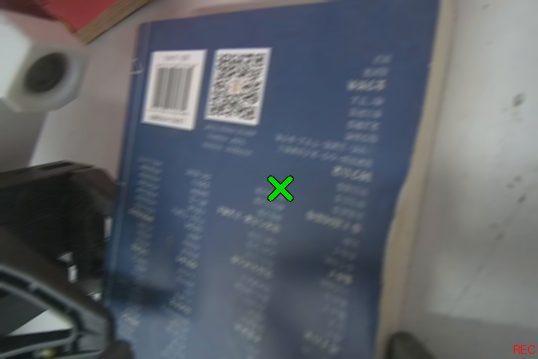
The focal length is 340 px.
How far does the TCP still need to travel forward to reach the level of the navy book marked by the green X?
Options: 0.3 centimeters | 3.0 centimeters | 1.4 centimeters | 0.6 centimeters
3.0 centimeters
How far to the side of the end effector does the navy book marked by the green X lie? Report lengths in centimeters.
Right: 1.6 centimeters.
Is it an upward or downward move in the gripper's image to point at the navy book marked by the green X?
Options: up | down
up
